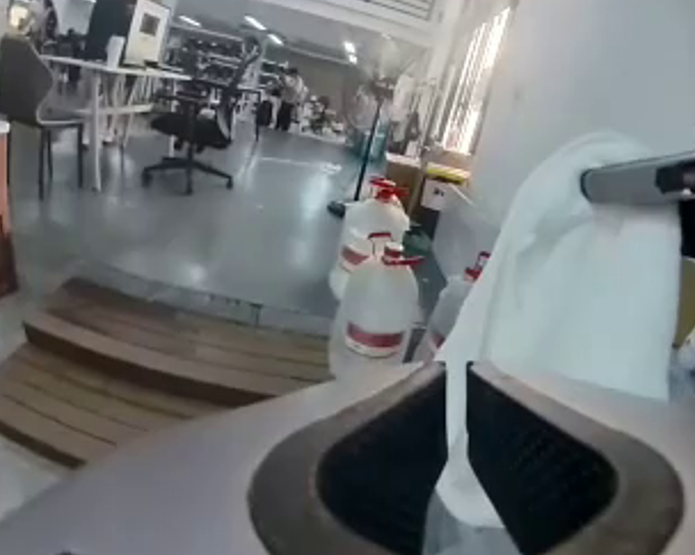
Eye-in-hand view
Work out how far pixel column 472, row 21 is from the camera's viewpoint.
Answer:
That's 145.1 inches.
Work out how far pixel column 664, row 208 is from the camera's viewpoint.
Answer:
That's 7.1 inches.
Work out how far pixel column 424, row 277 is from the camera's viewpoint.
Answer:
That's 81.4 inches.
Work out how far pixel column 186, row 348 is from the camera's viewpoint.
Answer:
That's 52.4 inches.
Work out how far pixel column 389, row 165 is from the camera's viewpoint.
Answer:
That's 110.8 inches.
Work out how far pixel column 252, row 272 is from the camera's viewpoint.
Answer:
That's 68.1 inches.
